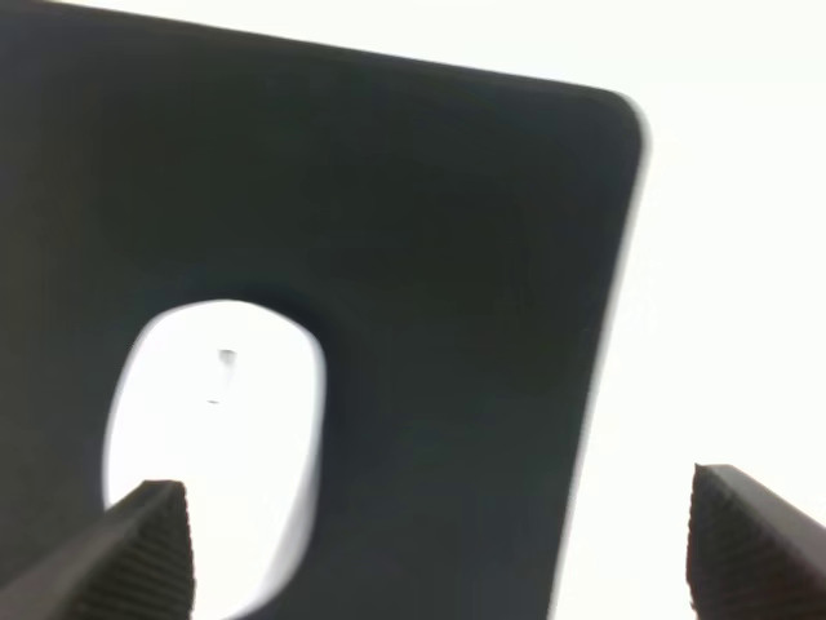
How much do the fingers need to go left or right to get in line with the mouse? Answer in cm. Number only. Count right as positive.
-6.6

